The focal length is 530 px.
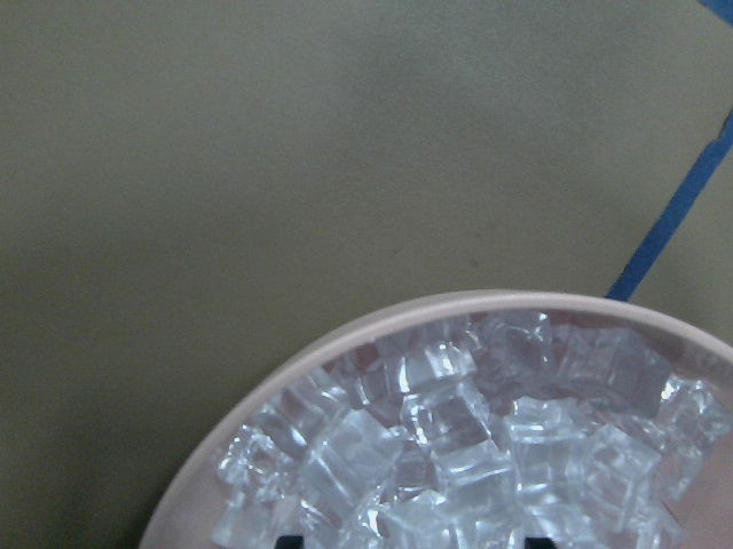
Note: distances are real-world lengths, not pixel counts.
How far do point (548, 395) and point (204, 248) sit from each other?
14.1 cm

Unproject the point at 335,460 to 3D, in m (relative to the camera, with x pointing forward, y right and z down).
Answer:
(0.178, -0.011, 0.063)

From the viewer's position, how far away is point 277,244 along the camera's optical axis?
8.46 inches

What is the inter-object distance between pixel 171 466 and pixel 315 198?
0.433 ft

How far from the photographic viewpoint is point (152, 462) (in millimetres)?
228

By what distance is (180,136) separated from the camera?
204mm

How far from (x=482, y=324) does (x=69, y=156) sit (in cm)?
16.7

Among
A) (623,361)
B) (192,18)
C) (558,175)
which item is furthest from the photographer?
(558,175)

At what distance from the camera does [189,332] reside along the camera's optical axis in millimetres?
219

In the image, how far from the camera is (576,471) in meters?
0.18

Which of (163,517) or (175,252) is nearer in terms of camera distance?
(163,517)

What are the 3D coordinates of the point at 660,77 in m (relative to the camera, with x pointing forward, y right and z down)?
(0.214, 0.118, -0.079)

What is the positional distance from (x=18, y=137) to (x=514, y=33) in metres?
0.19

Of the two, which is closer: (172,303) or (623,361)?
(623,361)

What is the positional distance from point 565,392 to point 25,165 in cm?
21.5

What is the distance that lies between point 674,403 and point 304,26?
18.7cm

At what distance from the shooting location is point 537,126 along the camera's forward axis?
0.701 ft

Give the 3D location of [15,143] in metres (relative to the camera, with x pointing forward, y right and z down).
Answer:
(0.200, -0.134, -0.049)

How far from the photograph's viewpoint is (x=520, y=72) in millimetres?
209

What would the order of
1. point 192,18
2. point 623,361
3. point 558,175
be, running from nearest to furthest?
point 623,361
point 192,18
point 558,175

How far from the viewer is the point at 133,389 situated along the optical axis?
22.2cm

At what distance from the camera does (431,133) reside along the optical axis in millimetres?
211

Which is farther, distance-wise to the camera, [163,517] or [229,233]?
[229,233]
